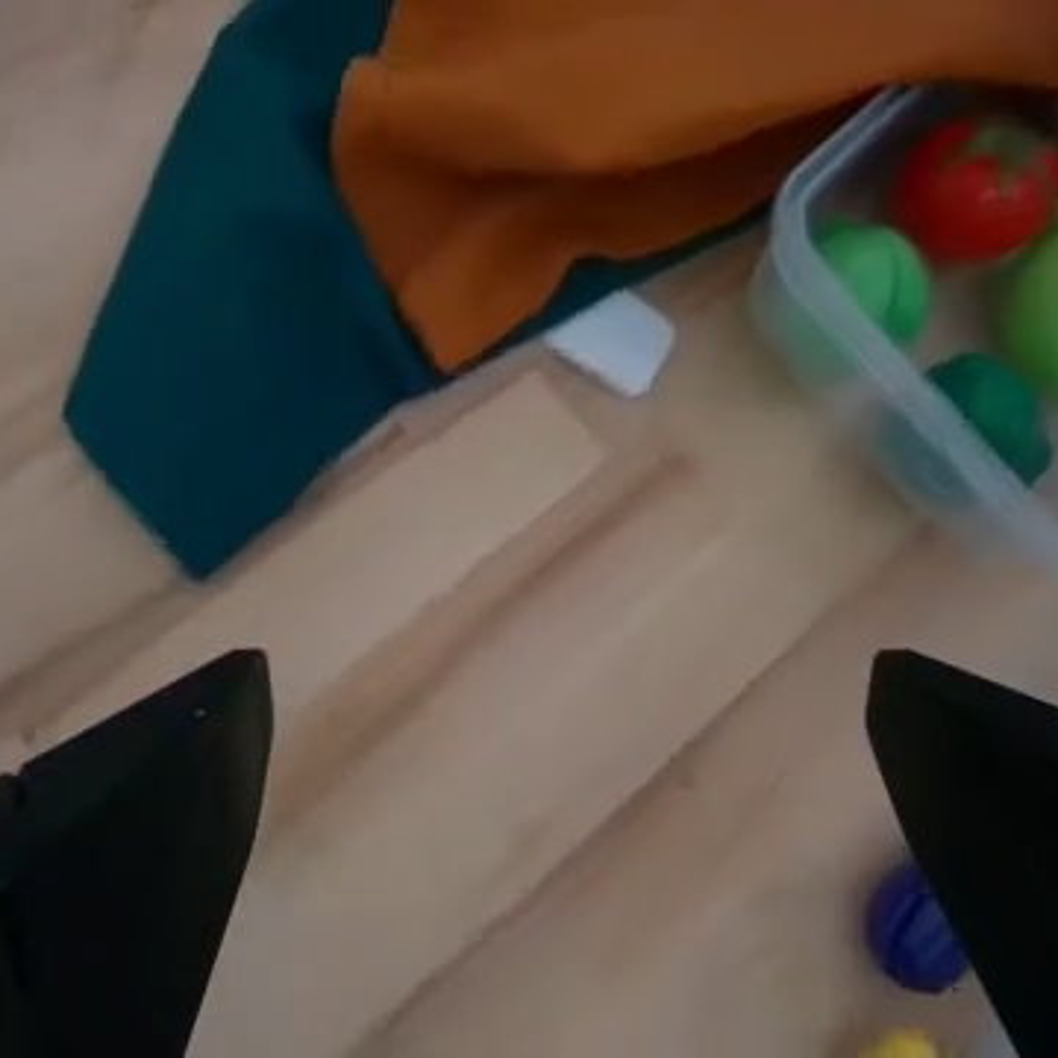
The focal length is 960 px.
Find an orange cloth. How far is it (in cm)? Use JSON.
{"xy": [562, 130], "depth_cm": 30.4}
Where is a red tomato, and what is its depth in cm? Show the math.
Position in the image: (983, 174)
Edge pixels: (980, 119), (980, 260)
Span in pixels = 260 − 119 = 141 px
Actual span ≈ 4.9 cm
Distance = focal length × actual span / span in pixels = 960 × 4.9 / 141 = 33.4 cm
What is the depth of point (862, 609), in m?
0.35
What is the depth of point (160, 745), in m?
0.08
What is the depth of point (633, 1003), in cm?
31.2
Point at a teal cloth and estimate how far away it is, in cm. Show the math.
Position in the image: (257, 357)
Edge pixels: (137, 226), (413, 337)
Span in pixels = √((413 − 137)² + (337 − 226)²) = 297 px
Actual span ≈ 9.4 cm
Distance = focal length × actual span / span in pixels = 960 × 9.4 / 297 = 30.4 cm
